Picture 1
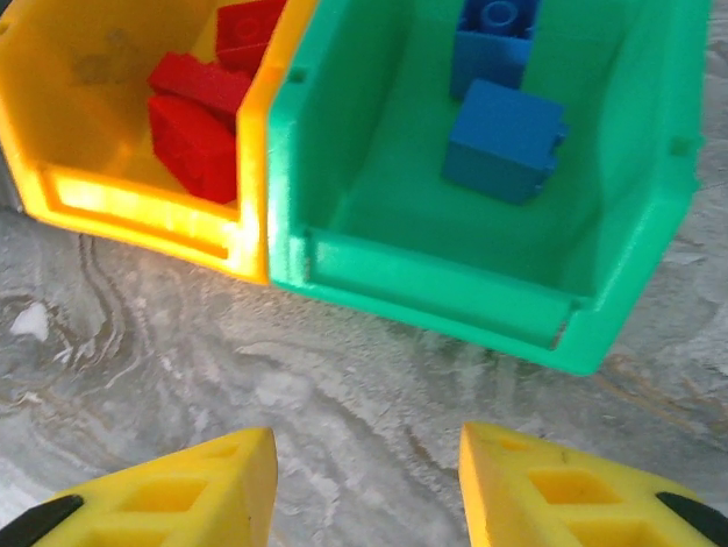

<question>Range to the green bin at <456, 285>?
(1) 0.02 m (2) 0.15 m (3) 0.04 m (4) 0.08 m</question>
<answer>2</answer>
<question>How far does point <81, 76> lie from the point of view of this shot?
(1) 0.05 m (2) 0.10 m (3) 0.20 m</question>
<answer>3</answer>
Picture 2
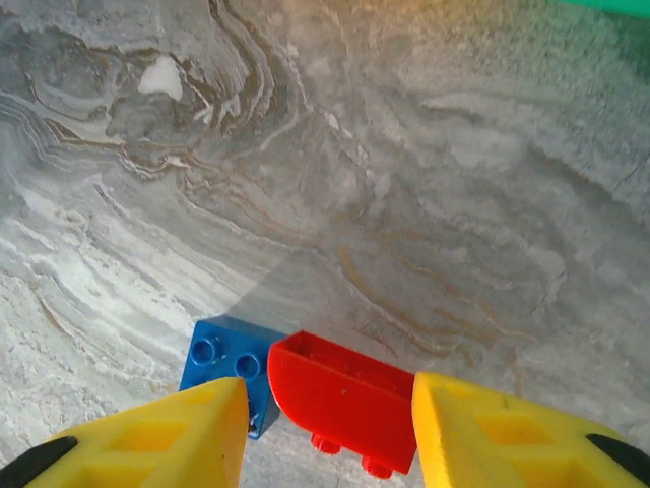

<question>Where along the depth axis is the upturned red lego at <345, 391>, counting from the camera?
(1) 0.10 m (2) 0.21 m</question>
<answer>1</answer>
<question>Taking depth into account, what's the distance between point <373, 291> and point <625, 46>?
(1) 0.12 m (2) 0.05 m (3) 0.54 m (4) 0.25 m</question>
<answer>1</answer>
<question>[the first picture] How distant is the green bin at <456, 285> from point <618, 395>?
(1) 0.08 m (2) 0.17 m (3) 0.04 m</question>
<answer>1</answer>
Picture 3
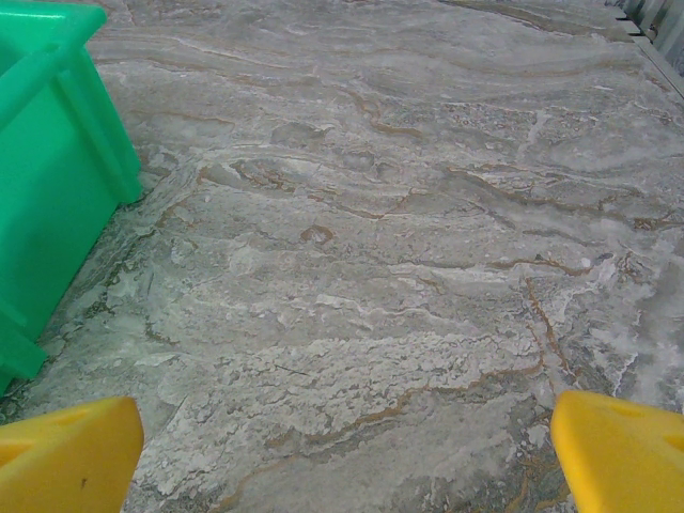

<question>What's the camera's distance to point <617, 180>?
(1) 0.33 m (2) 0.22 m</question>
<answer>2</answer>
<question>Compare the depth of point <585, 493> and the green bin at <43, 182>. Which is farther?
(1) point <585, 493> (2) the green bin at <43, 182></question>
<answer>2</answer>
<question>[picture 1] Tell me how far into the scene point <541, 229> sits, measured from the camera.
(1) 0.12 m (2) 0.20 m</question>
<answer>2</answer>
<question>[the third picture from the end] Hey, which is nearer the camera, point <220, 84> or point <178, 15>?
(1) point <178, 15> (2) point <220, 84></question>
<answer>2</answer>
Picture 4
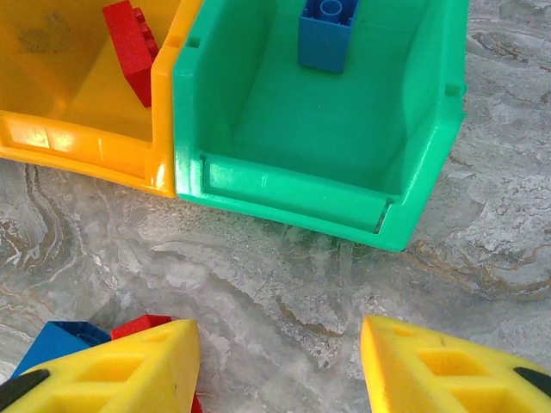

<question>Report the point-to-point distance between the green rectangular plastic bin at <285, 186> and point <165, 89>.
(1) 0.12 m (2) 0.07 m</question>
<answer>2</answer>
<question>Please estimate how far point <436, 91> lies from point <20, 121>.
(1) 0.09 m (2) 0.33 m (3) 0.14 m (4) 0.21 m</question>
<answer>4</answer>
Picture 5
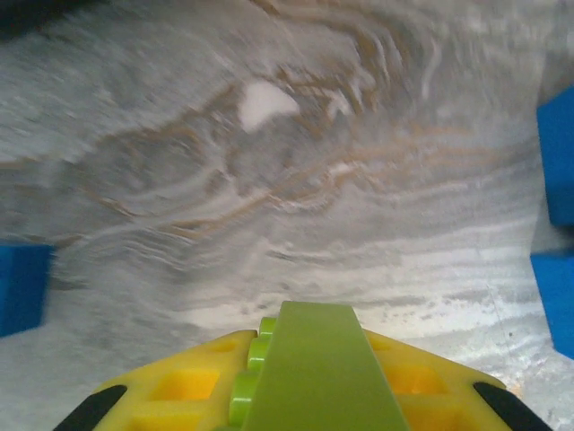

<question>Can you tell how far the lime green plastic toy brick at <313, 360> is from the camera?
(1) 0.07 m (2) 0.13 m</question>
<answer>1</answer>
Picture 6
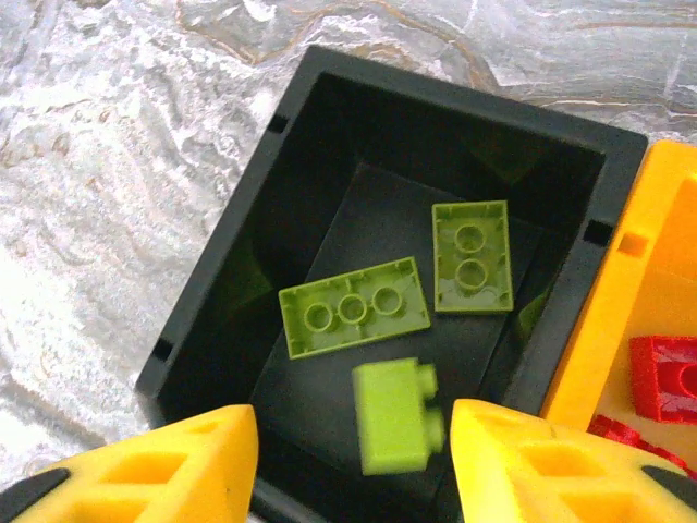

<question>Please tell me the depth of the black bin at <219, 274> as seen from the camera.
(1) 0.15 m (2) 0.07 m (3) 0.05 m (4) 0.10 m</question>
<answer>1</answer>
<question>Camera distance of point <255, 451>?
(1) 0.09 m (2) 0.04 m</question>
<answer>1</answer>
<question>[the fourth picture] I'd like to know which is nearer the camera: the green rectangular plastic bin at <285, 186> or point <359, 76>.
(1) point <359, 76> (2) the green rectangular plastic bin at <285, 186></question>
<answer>2</answer>
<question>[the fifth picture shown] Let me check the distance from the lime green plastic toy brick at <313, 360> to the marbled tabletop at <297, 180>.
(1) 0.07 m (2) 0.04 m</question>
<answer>1</answer>
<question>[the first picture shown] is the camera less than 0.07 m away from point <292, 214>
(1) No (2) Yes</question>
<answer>1</answer>
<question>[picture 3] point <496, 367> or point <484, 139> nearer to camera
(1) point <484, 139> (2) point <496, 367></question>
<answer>2</answer>
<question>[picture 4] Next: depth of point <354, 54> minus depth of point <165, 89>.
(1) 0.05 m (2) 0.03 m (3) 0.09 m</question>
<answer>3</answer>
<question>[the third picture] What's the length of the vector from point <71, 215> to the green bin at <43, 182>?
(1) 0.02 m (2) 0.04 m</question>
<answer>1</answer>
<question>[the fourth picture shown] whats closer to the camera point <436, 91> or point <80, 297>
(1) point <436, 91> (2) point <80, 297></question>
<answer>1</answer>
